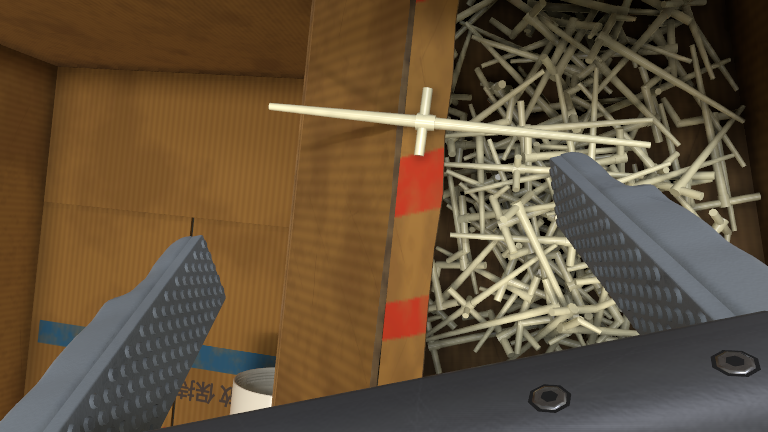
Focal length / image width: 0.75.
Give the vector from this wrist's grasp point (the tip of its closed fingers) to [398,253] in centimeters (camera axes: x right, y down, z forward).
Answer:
(1.0, 1.8, 16.2)

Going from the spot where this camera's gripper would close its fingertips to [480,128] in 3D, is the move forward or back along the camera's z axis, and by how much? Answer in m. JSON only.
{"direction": "forward", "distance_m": 0.149}

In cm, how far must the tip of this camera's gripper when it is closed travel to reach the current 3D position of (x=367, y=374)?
19.2

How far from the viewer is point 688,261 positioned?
10.5 centimetres

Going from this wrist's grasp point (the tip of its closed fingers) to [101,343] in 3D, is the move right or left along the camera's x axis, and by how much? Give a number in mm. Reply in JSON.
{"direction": "left", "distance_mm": 61}

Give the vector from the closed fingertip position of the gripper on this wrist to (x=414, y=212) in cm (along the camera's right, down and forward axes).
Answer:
(1.9, -0.7, 16.0)

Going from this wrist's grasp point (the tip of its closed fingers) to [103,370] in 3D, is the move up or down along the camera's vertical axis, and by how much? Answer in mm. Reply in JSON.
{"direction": "down", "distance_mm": 27}

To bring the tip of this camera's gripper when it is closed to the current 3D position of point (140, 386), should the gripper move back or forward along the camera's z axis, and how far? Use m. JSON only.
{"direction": "back", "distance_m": 0.055}

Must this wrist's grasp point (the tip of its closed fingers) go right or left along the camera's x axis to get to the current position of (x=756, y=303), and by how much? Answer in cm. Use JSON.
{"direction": "right", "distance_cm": 5.8}

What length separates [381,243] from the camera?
0.36 meters

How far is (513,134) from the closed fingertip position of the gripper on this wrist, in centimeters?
17.3

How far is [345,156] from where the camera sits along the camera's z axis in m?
0.40

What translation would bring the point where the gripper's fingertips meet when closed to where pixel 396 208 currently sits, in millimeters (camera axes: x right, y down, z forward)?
(9, -9, 163)

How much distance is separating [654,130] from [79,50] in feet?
2.43

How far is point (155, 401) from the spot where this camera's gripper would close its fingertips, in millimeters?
82

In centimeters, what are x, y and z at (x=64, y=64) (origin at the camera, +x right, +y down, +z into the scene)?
(-49.5, -23.5, 89.8)

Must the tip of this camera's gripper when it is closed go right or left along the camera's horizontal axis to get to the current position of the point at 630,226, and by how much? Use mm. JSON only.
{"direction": "right", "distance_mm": 54}

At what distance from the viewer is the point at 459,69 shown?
58.3 cm

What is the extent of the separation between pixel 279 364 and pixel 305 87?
0.726 feet

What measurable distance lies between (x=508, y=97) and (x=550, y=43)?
0.270 feet
